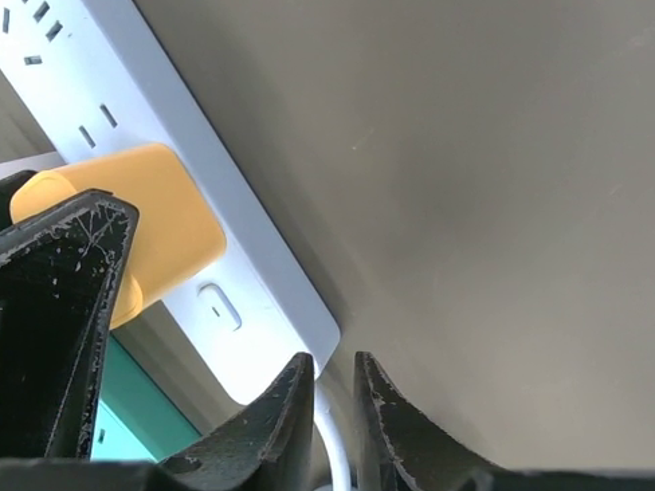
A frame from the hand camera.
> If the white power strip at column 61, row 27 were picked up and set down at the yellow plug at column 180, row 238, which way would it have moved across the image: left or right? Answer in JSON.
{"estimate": "right"}
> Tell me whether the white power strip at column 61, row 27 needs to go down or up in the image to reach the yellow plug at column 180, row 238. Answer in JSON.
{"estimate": "down"}
